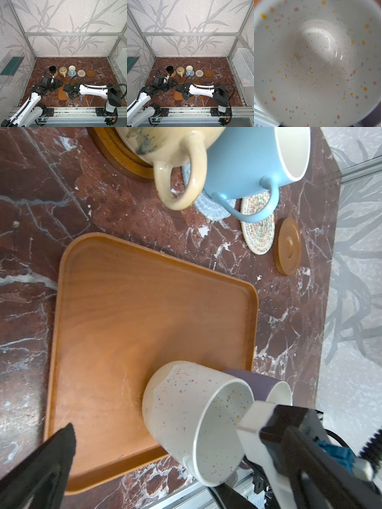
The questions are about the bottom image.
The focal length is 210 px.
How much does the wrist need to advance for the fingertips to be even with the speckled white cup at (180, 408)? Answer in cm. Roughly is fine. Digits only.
8
